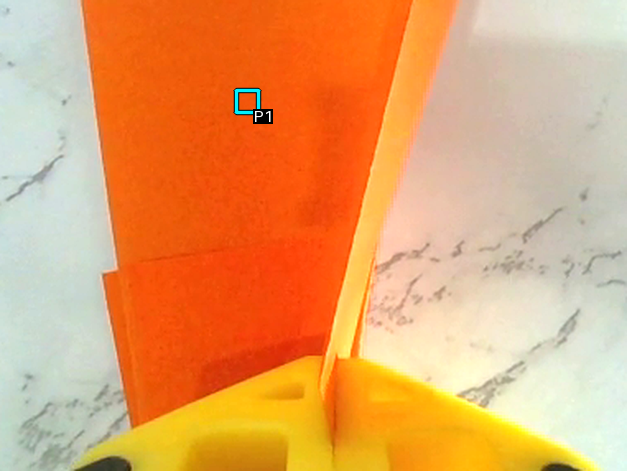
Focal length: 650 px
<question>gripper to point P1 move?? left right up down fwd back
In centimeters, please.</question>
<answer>Travel 1.5cm to the left, 3.3cm up and 3.3cm forward.</answer>
